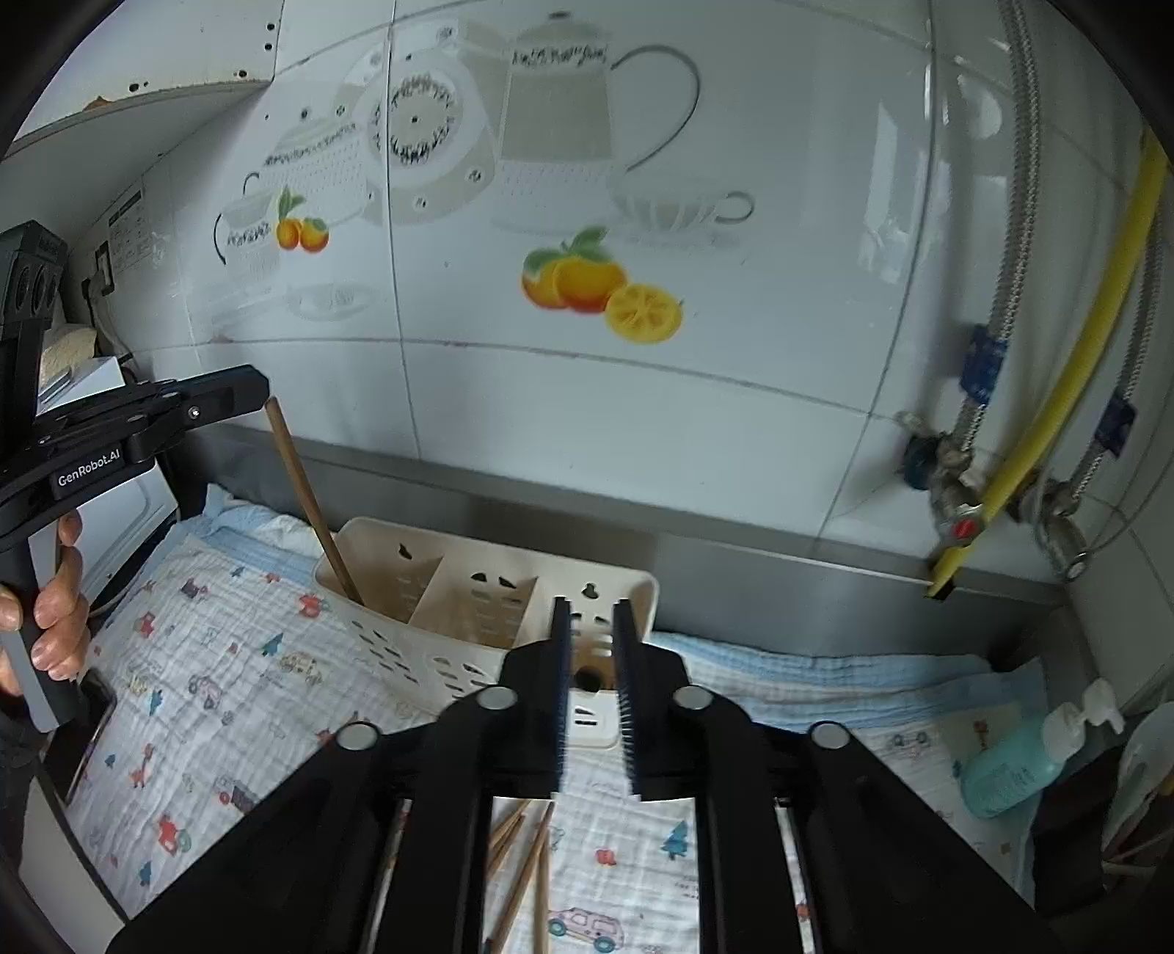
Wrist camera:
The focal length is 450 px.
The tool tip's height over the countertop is 8.5 inches.
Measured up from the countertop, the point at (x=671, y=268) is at 11.0 inches.
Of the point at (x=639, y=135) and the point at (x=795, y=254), the point at (x=795, y=254) is lower.
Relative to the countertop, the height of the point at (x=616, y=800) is 0.0 inches.
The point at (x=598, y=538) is 3.4 inches above the countertop.
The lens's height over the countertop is 12.9 inches.
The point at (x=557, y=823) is 0.0 inches above the countertop.
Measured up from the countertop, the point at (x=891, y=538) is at 4.8 inches.
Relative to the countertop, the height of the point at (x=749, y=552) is 4.1 inches.
